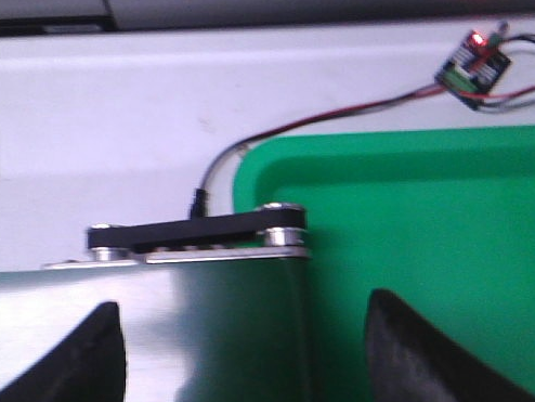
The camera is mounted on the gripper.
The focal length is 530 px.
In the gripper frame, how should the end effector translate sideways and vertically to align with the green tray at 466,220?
Move 14 cm to the right and 6 cm down.

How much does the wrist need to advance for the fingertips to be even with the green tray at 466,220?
Approx. 21 cm.

